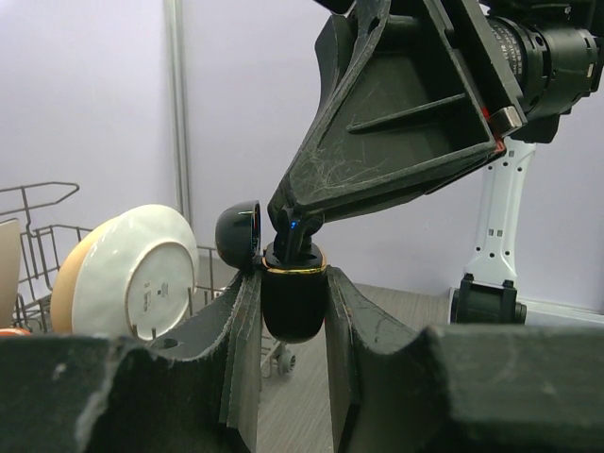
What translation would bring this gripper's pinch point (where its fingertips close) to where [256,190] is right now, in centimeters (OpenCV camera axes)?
(-11.6, -11.7, 80.4)

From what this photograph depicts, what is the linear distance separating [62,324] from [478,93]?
436 millimetres

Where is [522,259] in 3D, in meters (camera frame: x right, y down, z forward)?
(0.454, 0.063, 0.760)

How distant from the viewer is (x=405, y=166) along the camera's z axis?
0.135 m

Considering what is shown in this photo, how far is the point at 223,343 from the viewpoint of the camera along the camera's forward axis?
7.3 cm

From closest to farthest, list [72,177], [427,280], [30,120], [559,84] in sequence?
[559,84] < [30,120] < [72,177] < [427,280]

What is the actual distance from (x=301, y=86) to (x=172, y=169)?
0.420 meters

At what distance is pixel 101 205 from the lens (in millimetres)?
818

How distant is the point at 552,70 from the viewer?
7.21 inches

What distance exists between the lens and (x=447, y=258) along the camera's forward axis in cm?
81.3

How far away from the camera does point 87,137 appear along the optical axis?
76.7 centimetres

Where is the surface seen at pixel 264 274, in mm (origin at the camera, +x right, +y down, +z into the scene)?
(-12, 15, 119)

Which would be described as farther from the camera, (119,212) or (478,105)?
(119,212)

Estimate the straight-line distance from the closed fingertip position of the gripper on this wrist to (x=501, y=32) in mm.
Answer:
145

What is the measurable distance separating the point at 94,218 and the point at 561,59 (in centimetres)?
85.7

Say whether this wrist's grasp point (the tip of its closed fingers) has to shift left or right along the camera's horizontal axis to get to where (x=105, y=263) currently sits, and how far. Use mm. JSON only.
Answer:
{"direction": "left", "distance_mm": 207}

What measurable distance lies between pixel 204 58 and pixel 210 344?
99.0cm

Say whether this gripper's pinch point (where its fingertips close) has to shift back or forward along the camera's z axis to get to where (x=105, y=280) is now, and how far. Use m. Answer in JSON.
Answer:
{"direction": "forward", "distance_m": 0.241}

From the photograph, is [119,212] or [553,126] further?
[119,212]

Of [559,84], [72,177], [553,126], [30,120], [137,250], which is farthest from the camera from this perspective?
[72,177]

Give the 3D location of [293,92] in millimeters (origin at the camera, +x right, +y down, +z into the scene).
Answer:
(-21, -314, 857)

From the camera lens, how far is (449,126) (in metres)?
0.145

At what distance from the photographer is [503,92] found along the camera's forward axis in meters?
0.141

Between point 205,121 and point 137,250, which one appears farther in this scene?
point 205,121

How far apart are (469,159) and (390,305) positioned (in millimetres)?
651

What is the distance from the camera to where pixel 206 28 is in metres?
0.902

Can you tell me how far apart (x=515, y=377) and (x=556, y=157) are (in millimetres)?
822
